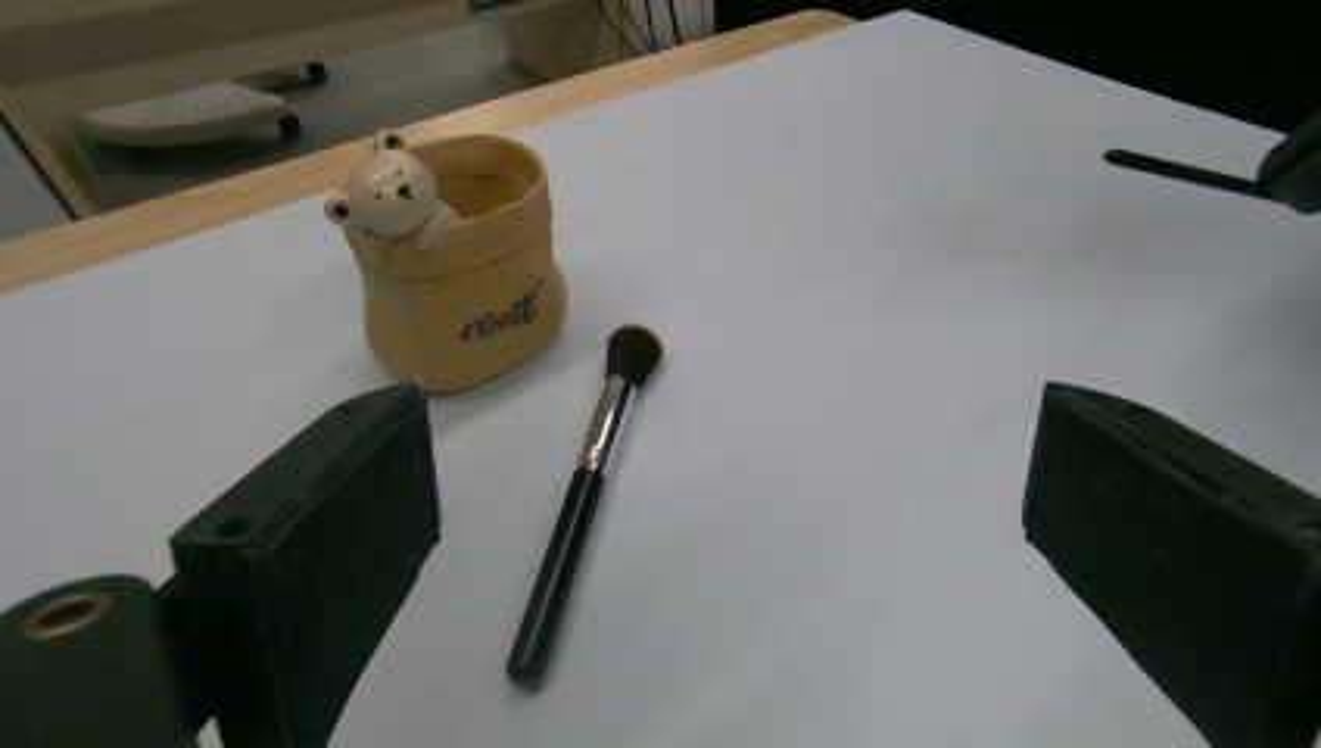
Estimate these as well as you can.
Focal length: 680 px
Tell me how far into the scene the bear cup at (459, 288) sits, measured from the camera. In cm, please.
Approximately 24.8 cm.

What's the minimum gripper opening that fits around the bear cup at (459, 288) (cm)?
7.4 cm wide.

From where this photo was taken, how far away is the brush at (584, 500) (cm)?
Somewhere near 23.4 cm.

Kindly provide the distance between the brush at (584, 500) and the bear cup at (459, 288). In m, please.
Somewhere around 0.090 m.

